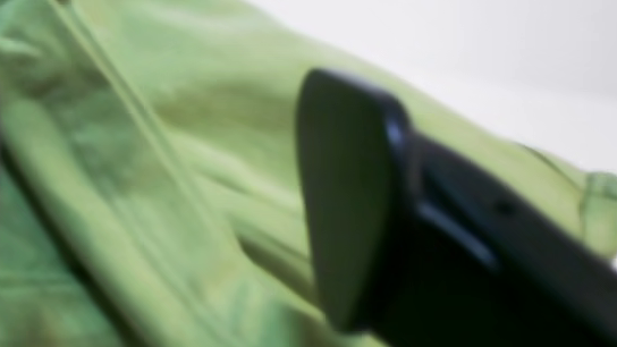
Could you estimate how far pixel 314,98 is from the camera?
~106 mm
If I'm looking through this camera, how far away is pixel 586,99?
~261 mm
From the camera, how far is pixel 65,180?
~153 mm
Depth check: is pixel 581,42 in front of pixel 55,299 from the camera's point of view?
no
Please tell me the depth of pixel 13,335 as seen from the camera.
~154 mm
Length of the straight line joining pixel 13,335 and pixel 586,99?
~218 mm
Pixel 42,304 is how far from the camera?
~158 mm
